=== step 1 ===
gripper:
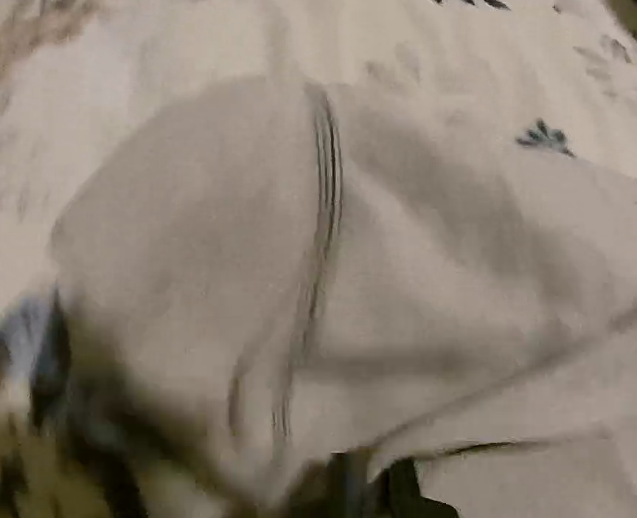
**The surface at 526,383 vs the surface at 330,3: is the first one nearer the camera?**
yes

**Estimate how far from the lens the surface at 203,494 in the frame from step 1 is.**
0.128 metres

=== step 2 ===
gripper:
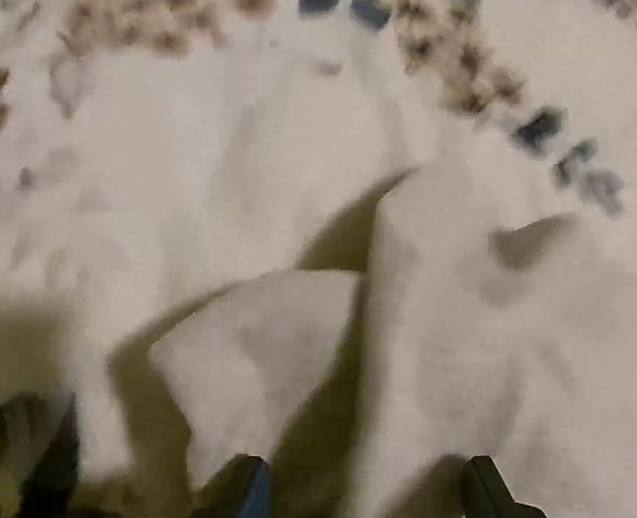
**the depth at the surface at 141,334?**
0.153 metres

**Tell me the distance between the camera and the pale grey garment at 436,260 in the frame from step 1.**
0.151 metres

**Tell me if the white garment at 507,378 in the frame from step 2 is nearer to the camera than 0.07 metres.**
no

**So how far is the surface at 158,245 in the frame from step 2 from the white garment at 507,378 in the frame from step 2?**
0.133 metres

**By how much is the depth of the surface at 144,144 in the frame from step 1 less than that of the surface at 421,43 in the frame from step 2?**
0.056 metres

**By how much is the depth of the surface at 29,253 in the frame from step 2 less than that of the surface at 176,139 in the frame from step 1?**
0.025 metres

